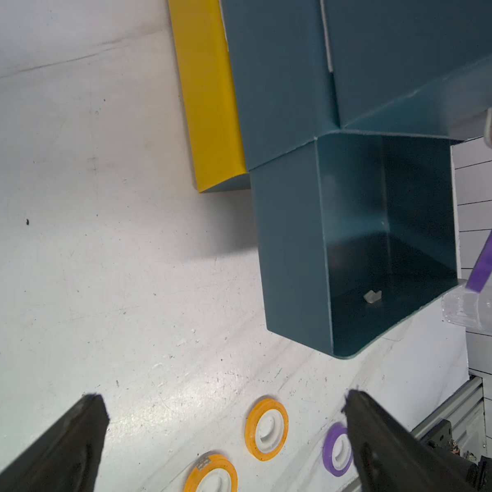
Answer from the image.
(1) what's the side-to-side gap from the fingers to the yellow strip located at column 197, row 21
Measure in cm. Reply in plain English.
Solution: Centering the tool tip on the yellow strip located at column 197, row 21 calls for a sideways translation of 1.4 centimetres to the left.
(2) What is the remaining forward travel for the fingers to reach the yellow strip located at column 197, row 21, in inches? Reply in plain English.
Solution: Measured along the approach axis, the fingertips are short of the yellow strip located at column 197, row 21 by 7.9 inches.
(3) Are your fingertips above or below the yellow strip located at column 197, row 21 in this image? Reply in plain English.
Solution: The fingertips appear below the yellow strip located at column 197, row 21 in the image.
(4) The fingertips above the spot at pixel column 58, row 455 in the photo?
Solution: Yes.
